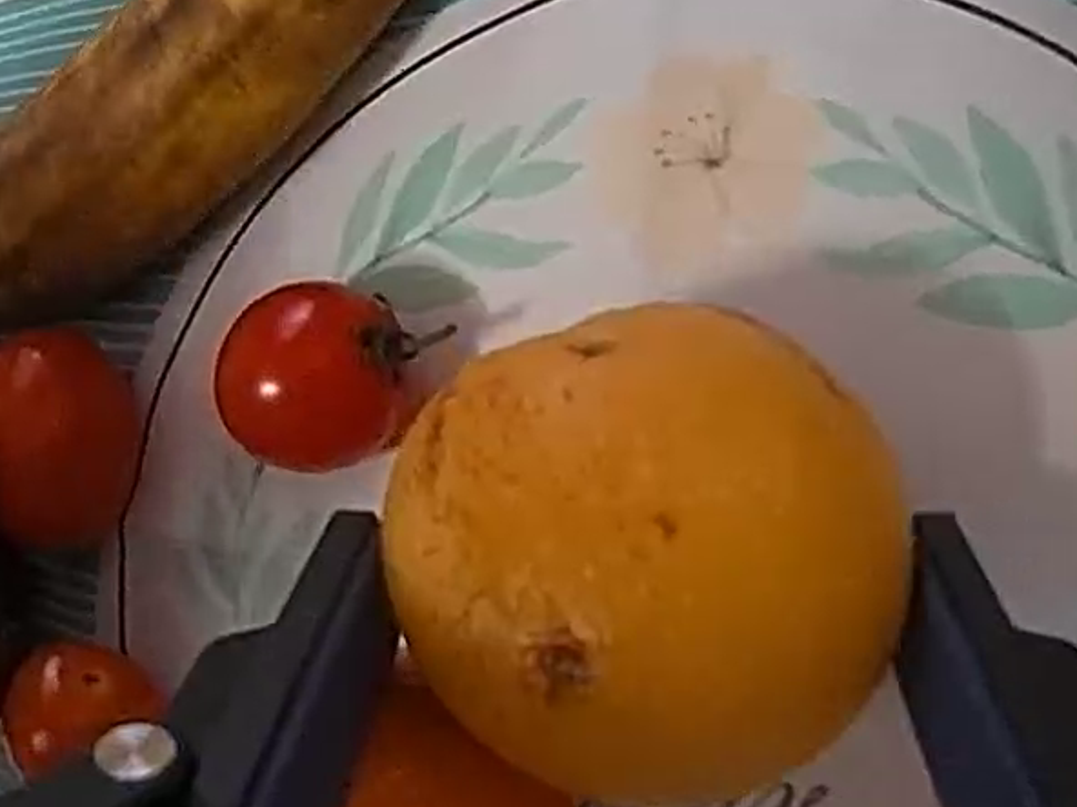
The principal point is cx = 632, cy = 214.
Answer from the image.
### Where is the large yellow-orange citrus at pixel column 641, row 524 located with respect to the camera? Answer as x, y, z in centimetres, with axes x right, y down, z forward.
(0.0, 2.4, 9.3)

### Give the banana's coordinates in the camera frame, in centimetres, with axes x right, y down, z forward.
(-6.7, -2.5, 15.8)

